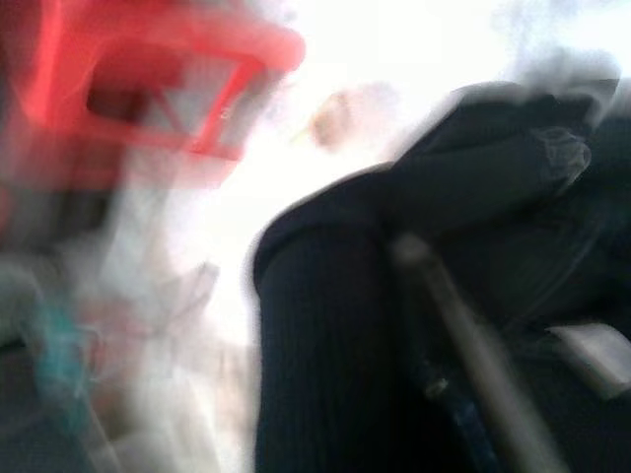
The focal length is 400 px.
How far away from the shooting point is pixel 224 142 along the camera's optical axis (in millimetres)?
956

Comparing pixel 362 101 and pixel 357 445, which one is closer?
pixel 357 445

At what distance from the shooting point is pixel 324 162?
883 millimetres

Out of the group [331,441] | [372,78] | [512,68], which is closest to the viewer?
[331,441]

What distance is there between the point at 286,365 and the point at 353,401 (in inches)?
0.61

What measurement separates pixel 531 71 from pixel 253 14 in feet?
1.766

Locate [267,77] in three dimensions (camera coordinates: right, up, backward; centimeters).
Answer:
(-10.0, 32.6, -84.4)

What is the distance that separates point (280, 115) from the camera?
0.952 meters

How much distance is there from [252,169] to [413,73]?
486mm

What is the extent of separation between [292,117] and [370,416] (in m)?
0.907

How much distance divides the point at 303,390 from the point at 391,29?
792 mm

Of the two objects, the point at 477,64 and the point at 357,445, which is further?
the point at 477,64

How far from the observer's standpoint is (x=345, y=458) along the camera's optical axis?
69 mm

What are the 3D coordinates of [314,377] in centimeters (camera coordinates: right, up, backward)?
(0.0, -2.8, -7.8)

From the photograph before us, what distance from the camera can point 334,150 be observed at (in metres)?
0.861

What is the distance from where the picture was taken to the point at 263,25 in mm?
795

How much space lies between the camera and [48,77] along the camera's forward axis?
62.8 cm

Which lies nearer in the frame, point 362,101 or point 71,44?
point 71,44

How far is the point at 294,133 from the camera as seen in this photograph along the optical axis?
93.1cm

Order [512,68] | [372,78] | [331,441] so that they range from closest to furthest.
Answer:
[331,441]
[512,68]
[372,78]

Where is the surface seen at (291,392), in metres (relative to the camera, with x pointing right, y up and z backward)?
(-0.005, -0.031, -0.078)

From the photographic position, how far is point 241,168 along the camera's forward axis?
1083 mm

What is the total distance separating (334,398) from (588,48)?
0.667 meters
